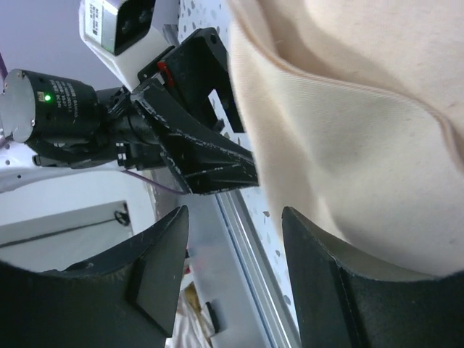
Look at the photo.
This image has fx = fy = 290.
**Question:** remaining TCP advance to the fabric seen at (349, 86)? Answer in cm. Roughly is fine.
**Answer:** approx. 1 cm

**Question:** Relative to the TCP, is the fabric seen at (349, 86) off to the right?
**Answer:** yes

